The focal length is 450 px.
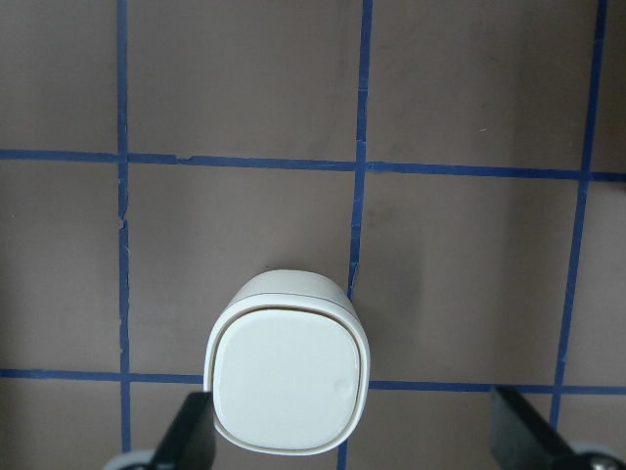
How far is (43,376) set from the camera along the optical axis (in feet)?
1.610

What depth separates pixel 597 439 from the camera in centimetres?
51.6

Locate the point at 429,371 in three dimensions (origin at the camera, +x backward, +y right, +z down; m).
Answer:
(-0.500, 0.123, 0.154)

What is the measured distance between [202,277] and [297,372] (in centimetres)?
17.5

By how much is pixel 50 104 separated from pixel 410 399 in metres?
0.487

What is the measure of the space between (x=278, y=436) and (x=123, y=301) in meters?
0.230

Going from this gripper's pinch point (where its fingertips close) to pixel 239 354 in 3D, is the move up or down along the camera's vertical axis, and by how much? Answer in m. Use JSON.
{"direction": "down", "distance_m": 0.035}

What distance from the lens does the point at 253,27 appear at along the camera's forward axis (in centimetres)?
44.1

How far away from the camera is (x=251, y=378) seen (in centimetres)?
35.4

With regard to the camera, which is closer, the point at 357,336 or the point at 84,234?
the point at 357,336

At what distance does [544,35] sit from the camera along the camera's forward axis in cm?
44.8

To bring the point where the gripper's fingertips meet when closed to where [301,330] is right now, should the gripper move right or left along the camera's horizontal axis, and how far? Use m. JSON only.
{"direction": "left", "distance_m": 0.024}

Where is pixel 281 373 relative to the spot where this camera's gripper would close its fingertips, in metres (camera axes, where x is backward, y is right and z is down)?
(-0.194, -0.040, 0.051)

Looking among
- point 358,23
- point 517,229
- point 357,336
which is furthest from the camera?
point 517,229

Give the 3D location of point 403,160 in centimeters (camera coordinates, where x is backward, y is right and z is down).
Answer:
(-46.4, 8.7, -7.4)

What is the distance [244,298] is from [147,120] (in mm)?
218

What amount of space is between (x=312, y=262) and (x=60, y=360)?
0.295 m

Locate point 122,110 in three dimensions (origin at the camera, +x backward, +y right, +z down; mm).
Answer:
(-450, -195, -121)

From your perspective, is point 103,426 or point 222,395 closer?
point 222,395

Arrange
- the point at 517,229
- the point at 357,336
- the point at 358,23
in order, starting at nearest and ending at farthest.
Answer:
the point at 357,336 < the point at 358,23 < the point at 517,229

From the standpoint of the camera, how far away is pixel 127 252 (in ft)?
1.551

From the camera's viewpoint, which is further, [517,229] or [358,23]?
[517,229]

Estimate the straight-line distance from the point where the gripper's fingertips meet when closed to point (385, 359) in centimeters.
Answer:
35.2

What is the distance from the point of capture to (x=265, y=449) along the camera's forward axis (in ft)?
1.195

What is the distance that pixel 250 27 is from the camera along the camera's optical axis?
44.1cm

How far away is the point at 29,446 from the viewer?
50.4 cm

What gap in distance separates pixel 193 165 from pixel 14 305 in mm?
245
